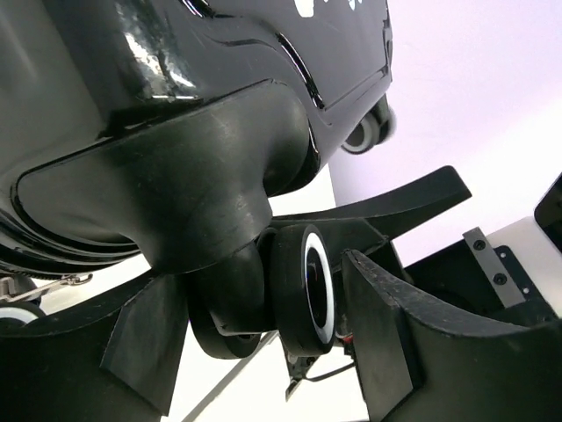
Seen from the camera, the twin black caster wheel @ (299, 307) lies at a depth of 12 centimetres.
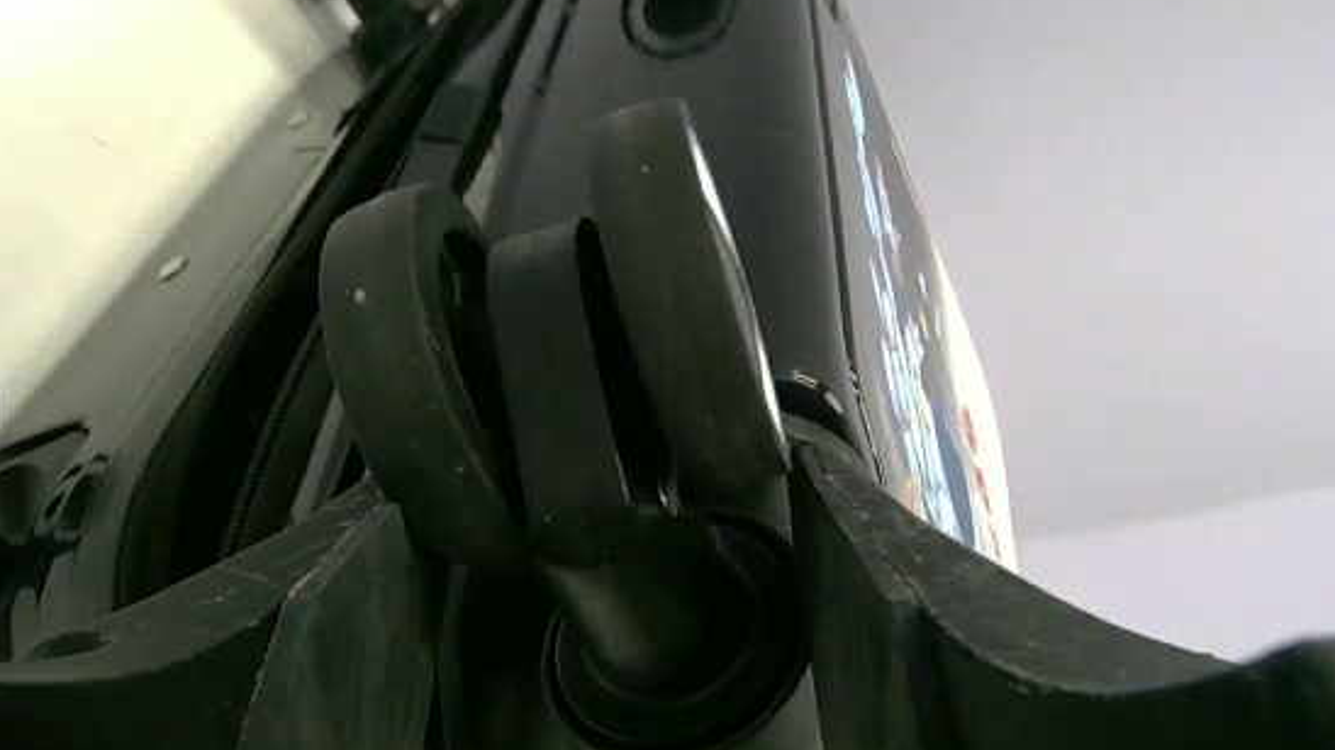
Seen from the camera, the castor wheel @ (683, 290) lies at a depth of 12 centimetres.
